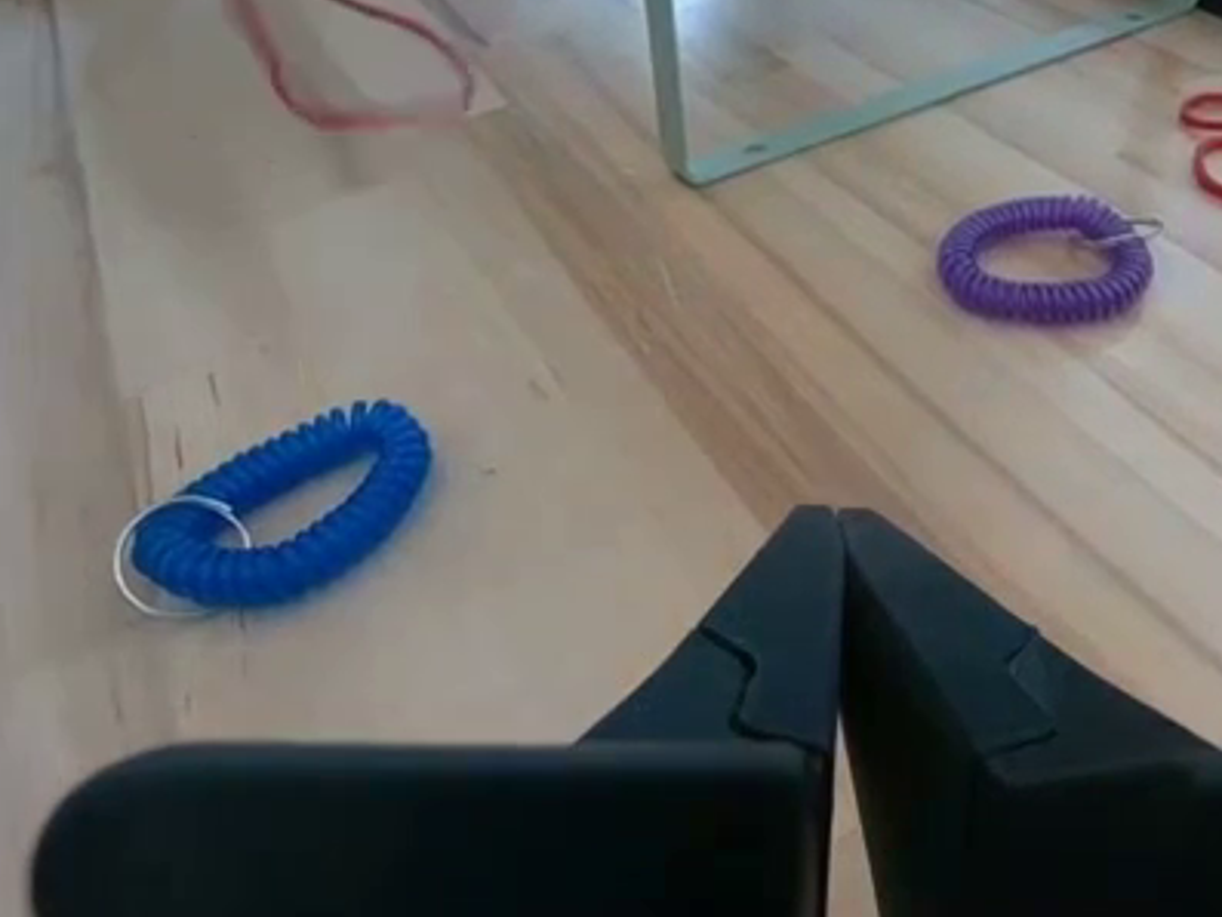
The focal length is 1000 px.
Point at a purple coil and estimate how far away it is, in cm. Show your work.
Pixel: (1032, 303)
Edges: (940, 261), (1149, 261)
Apparent size = 1149 - 940 = 209 px
Real size ≈ 5.2 cm
Distance = focal length × real size / apparent size = 1000 × 5.2 / 209 = 24.9 cm
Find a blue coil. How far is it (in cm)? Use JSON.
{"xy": [213, 573], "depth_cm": 18.7}
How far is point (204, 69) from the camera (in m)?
0.381
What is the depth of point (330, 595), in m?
0.194
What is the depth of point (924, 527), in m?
0.200
